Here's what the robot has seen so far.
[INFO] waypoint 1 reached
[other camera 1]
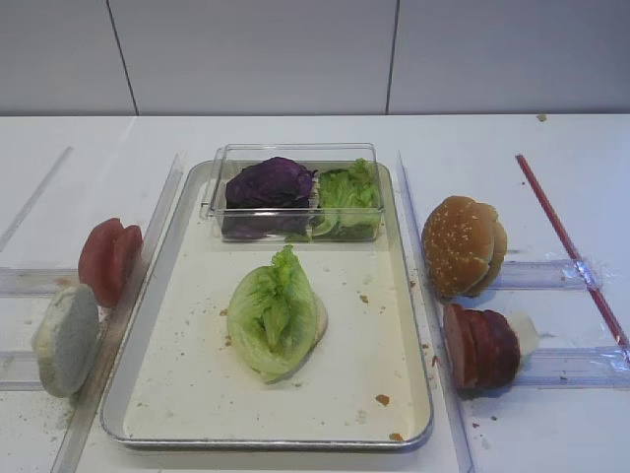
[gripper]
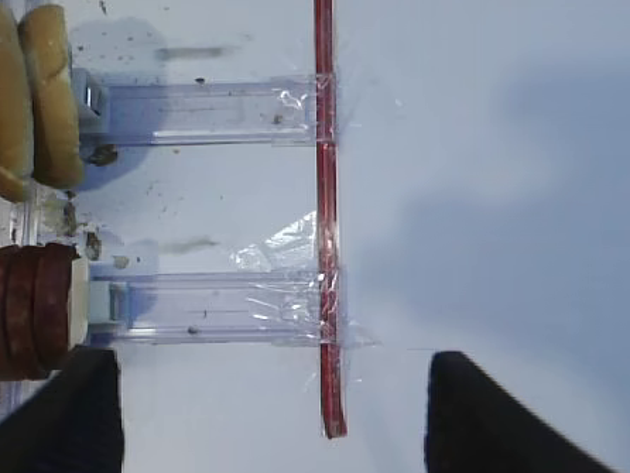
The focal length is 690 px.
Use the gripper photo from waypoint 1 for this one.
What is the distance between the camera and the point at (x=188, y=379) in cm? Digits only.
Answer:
35.6
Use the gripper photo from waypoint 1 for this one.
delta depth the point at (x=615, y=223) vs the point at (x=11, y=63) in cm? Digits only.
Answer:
8.6
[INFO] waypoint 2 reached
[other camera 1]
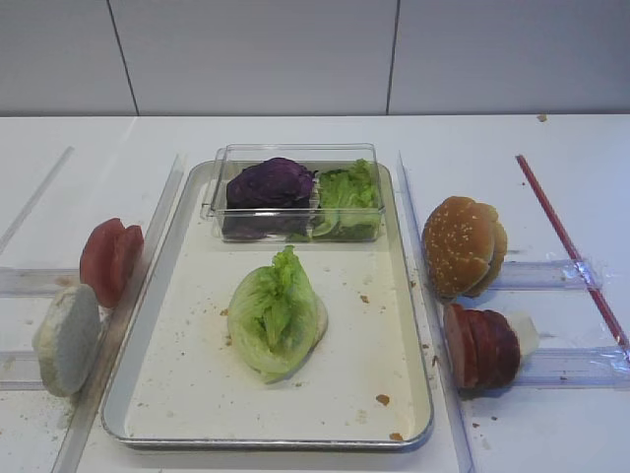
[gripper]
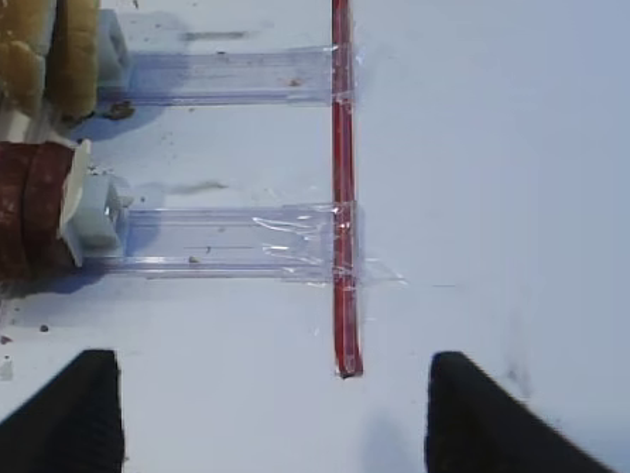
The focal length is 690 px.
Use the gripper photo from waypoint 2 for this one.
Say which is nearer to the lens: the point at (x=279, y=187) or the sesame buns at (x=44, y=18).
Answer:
sesame buns at (x=44, y=18)
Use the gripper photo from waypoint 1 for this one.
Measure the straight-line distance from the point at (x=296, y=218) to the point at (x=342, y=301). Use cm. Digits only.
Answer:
5.1
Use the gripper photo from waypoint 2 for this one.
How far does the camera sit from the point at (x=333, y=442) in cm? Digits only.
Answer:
28.3
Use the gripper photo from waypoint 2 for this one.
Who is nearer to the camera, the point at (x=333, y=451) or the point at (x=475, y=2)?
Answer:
point at (x=333, y=451)
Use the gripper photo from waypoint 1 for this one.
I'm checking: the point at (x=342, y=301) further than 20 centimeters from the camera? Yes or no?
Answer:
Yes
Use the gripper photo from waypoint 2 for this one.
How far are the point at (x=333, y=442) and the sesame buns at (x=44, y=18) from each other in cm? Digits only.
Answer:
21.8
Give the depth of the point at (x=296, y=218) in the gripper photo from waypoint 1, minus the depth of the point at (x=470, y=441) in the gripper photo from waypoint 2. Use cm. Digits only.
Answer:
27.1
